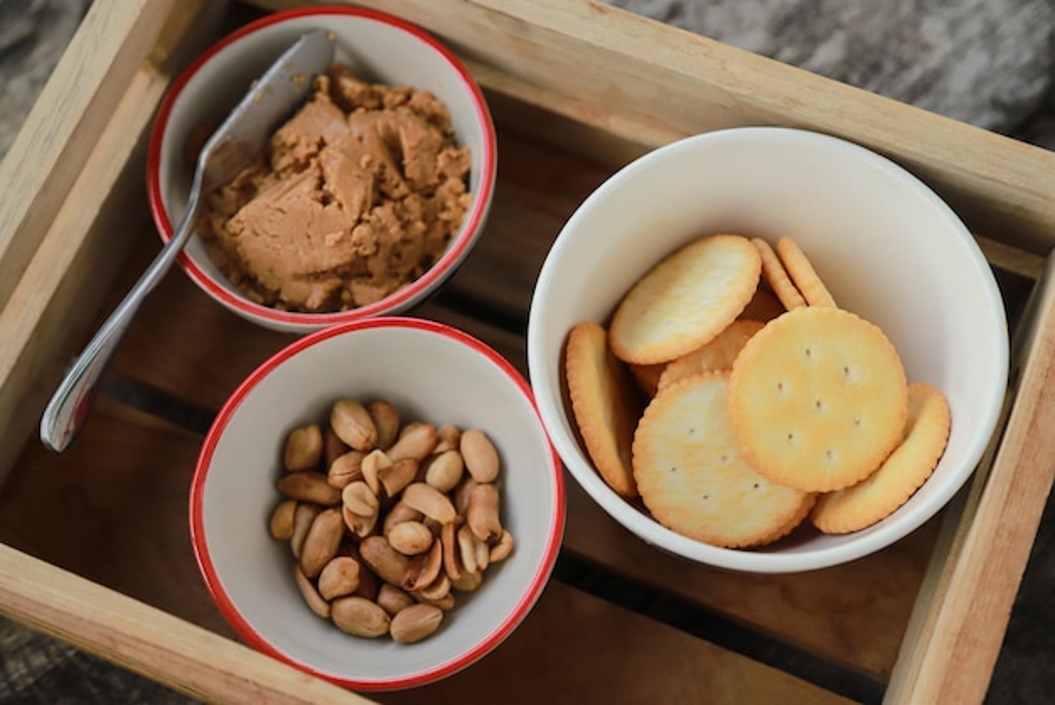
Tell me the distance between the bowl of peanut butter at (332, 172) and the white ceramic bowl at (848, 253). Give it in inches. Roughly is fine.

6 inches

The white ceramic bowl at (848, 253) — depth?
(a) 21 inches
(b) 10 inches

(a)

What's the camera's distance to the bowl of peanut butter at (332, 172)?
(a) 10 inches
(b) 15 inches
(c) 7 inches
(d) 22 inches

(d)

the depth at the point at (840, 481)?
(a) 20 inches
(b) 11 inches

(a)

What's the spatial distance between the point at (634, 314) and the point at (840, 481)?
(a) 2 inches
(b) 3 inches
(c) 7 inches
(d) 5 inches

(b)

